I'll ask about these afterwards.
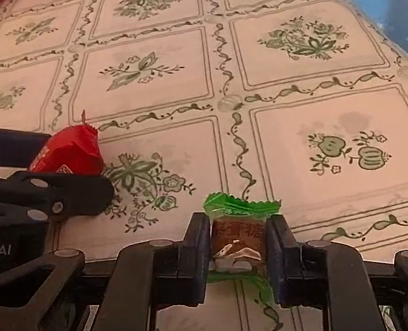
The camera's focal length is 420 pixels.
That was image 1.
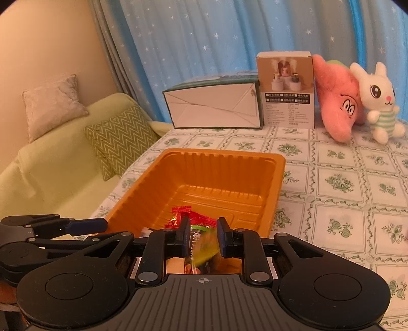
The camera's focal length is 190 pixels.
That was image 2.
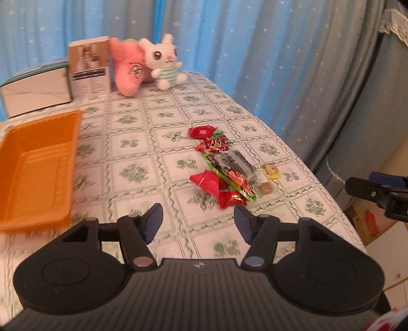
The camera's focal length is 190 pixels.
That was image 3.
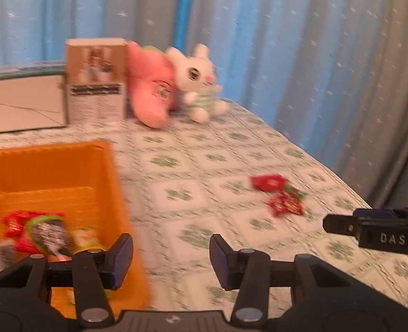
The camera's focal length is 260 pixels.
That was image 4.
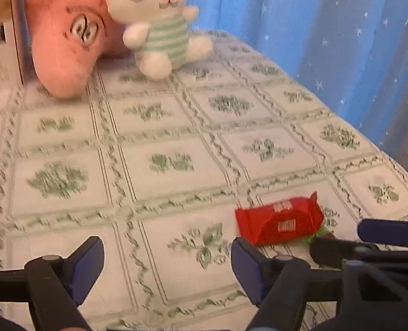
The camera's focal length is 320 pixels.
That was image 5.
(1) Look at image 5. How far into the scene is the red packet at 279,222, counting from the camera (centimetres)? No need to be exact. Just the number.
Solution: 23
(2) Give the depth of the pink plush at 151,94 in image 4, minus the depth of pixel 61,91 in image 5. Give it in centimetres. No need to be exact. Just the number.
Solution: 25
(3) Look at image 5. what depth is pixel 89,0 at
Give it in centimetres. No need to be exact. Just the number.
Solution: 35
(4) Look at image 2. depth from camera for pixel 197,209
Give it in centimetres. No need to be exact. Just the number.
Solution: 30
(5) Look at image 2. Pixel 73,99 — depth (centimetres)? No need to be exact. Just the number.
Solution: 97
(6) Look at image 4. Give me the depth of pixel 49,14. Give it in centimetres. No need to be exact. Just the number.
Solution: 66
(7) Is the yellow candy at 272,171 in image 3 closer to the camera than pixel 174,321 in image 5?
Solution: no
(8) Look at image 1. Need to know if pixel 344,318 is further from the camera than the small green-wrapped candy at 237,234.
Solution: no
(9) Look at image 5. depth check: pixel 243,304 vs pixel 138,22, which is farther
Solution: pixel 138,22
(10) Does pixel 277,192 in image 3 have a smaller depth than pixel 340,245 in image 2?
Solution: no
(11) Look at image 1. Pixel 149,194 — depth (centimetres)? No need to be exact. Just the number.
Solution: 20
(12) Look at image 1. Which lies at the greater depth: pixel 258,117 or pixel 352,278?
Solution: pixel 258,117
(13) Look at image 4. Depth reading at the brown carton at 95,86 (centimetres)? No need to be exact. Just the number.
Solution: 52
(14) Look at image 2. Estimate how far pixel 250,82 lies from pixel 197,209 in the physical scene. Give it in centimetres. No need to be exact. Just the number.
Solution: 31
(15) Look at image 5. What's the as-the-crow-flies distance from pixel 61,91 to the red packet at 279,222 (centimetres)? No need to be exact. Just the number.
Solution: 26
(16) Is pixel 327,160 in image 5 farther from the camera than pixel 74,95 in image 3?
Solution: no
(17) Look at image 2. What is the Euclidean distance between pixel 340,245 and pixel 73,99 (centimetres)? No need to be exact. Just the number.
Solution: 143
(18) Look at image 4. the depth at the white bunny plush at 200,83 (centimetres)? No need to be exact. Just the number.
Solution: 59
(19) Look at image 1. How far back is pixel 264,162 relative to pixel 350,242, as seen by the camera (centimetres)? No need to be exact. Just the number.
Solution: 3
